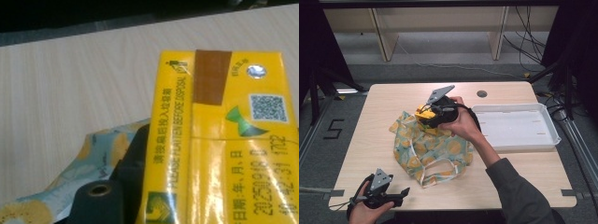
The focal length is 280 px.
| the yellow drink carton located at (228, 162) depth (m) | 0.07 |
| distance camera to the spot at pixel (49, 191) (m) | 0.21 |
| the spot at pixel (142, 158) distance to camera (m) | 0.08 |
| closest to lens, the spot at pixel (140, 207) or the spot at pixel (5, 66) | spot at pixel (140, 207) |
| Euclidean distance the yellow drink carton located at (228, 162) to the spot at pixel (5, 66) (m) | 0.37 |
